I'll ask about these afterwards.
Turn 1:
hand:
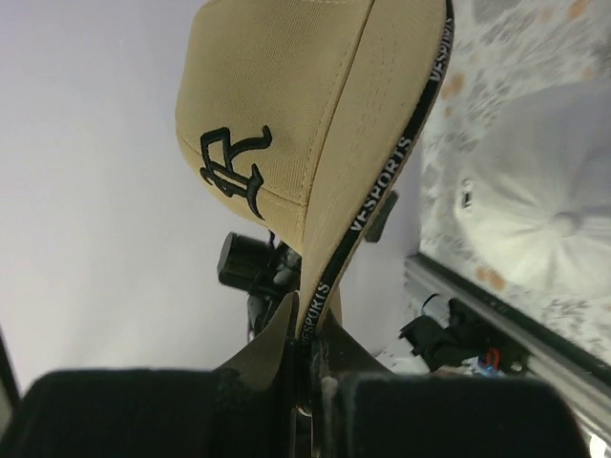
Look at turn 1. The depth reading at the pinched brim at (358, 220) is 8.9 cm.
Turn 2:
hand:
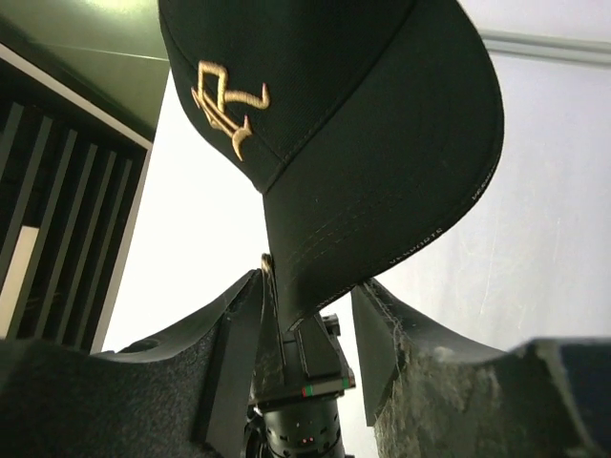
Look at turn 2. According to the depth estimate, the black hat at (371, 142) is 12.8 cm from the camera.
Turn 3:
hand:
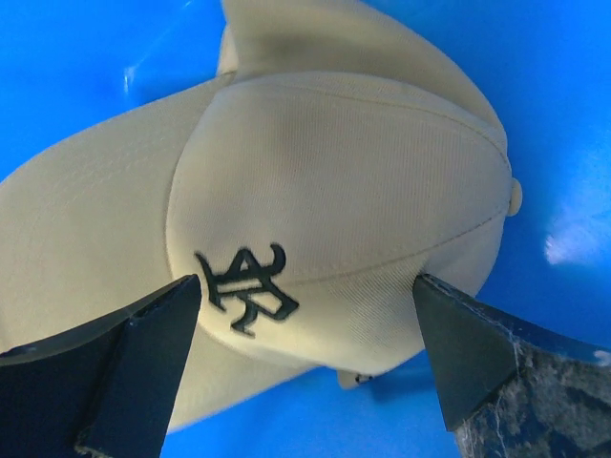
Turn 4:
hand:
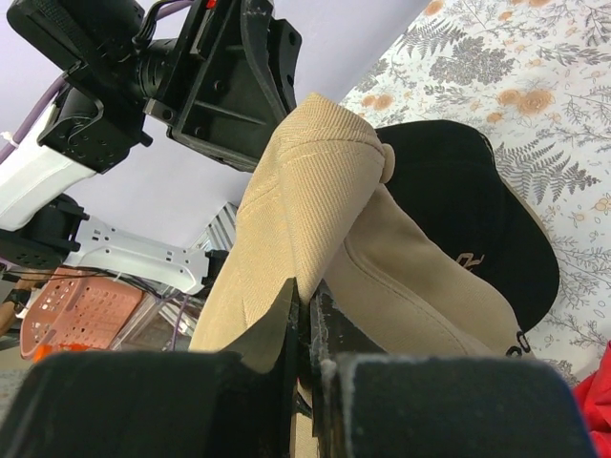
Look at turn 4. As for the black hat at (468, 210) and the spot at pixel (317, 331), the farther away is the black hat at (468, 210).
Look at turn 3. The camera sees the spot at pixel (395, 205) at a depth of 13.5 cm.
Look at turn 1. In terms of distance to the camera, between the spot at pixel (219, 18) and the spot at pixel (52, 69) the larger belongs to the spot at pixel (52, 69).
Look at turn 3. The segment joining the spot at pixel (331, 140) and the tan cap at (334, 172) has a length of 1.2 cm.
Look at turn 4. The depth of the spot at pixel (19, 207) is 39.8 cm.
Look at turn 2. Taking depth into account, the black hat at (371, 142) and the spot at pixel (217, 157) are 69.8 cm apart.
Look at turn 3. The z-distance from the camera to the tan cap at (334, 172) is 13.8 cm.
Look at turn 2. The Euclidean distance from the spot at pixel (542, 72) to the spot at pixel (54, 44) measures 148.8 cm.
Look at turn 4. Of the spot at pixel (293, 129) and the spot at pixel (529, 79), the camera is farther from the spot at pixel (529, 79).
